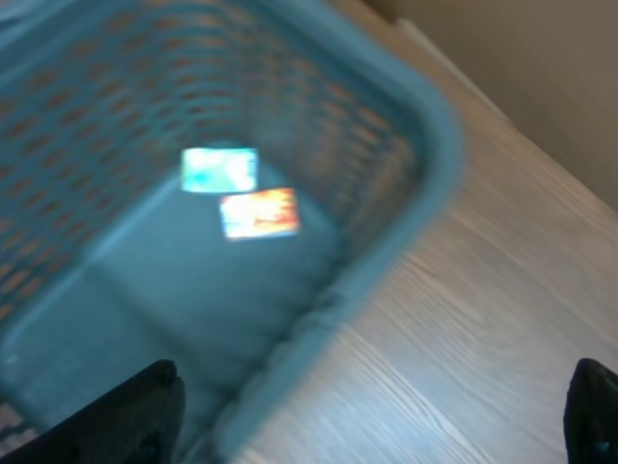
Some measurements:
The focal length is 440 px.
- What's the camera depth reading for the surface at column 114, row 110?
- Depth: 40.7 cm.
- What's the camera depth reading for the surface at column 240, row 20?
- Depth: 35.8 cm.
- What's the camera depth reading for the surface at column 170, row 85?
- Depth: 43.6 cm.
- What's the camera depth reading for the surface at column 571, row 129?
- Depth: 57.1 cm.
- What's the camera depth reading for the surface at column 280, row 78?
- Depth: 38.4 cm.
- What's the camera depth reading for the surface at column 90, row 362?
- Depth: 47.1 cm.
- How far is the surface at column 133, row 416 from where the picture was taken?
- 7.6 cm.
